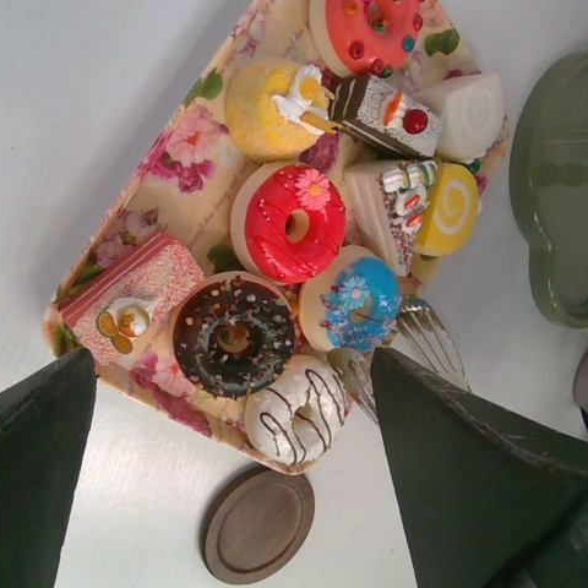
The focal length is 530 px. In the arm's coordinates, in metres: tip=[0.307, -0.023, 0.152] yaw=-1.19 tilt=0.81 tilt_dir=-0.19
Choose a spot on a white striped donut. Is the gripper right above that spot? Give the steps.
White striped donut: pixel (298, 410)
Spot straight below the gripper: (120, 289)
Offset right in the image: about 0.110 m
Offset up in the image: about -0.091 m
Image right, in the arm's axes = (cos(yaw), sin(yaw)) = (cos(-1.19), sin(-1.19)) = (0.372, -0.928)
Image up, in the arm's axes = (-sin(yaw), cos(yaw)) = (0.928, 0.372)
Move = offset right * image right + offset up * image up = 0.110 * (0.372, -0.928) + (-0.091) * (0.928, 0.372) = (-0.044, -0.136) m
New position = tip + move = (0.307, -0.023) + (-0.044, -0.136) = (0.263, -0.159) m
Length of the move = sqrt((-0.044)^2 + (-0.136)^2) = 0.143 m
Lined up (within 0.02 m)? 0.143 >= 0.02, so no
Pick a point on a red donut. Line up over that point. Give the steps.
Red donut: pixel (288, 223)
Spot straight below the gripper: (120, 289)
Offset right in the image: about 0.100 m
Offset up in the image: about 0.024 m
Image right, in the arm's axes = (cos(yaw), sin(yaw)) = (cos(-1.19), sin(-1.19)) = (0.372, -0.928)
Image up, in the arm's axes = (-sin(yaw), cos(yaw)) = (0.928, 0.372)
Move = offset right * image right + offset up * image up = 0.100 * (0.372, -0.928) + 0.024 * (0.928, 0.372) = (0.059, -0.084) m
New position = tip + move = (0.307, -0.023) + (0.059, -0.084) = (0.366, -0.107) m
Length of the move = sqrt(0.059^2 + (-0.084)^2) = 0.103 m
Lined up already (within 0.02 m)? 0.103 >= 0.02, so no
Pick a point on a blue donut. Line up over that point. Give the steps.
Blue donut: pixel (349, 300)
Spot straight below the gripper: (120, 289)
Offset right in the image: about 0.137 m
Offset up in the image: about -0.023 m
Image right, in the arm's axes = (cos(yaw), sin(yaw)) = (cos(-1.19), sin(-1.19)) = (0.372, -0.928)
Image up, in the arm's axes = (-sin(yaw), cos(yaw)) = (0.928, 0.372)
Move = offset right * image right + offset up * image up = 0.137 * (0.372, -0.928) + (-0.023) * (0.928, 0.372) = (0.030, -0.136) m
New position = tip + move = (0.307, -0.023) + (0.030, -0.136) = (0.337, -0.159) m
Length of the move = sqrt(0.030^2 + (-0.136)^2) = 0.139 m
Lined up already (within 0.02 m)? 0.139 >= 0.02, so no
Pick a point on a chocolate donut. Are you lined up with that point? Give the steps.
Chocolate donut: pixel (232, 337)
Spot straight below the gripper: (120, 289)
Offset right in the image: about 0.061 m
Offset up in the image: about -0.034 m
Image right, in the arm's axes = (cos(yaw), sin(yaw)) = (cos(-1.19), sin(-1.19)) = (0.372, -0.928)
Image up, in the arm's axes = (-sin(yaw), cos(yaw)) = (0.928, 0.372)
Move = offset right * image right + offset up * image up = 0.061 * (0.372, -0.928) + (-0.034) * (0.928, 0.372) = (-0.009, -0.069) m
New position = tip + move = (0.307, -0.023) + (-0.009, -0.069) = (0.298, -0.092) m
Length of the move = sqrt((-0.009)^2 + (-0.069)^2) = 0.070 m
Lined up (within 0.02 m)? 0.070 >= 0.02, so no
